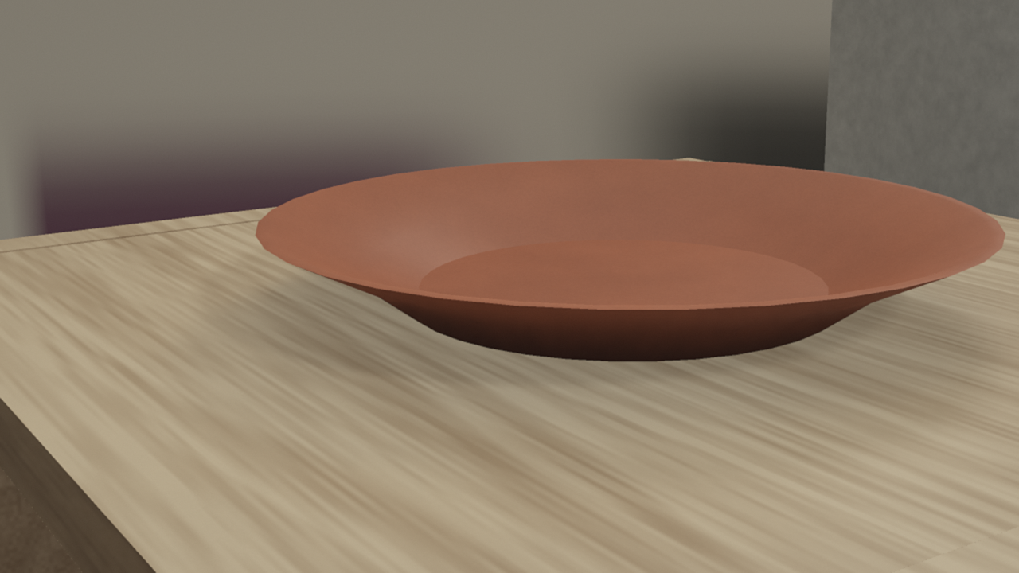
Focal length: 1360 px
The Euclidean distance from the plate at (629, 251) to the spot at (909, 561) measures 7.4 inches.
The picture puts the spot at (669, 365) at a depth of 11.4 inches.
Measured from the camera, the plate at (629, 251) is 14.9 inches away.
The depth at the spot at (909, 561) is 7.8 inches.
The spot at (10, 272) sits 14.9 inches from the camera.
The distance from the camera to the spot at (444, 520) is 8.4 inches.
